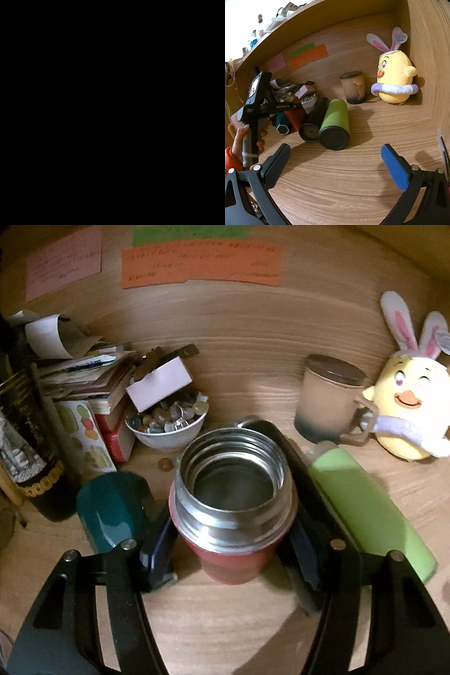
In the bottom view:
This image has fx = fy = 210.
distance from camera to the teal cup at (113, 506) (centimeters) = 14
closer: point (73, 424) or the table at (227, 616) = table at (227, 616)
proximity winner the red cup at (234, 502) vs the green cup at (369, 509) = red cup
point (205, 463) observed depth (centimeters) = 10
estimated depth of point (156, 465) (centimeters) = 26
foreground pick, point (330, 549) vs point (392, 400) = point (330, 549)
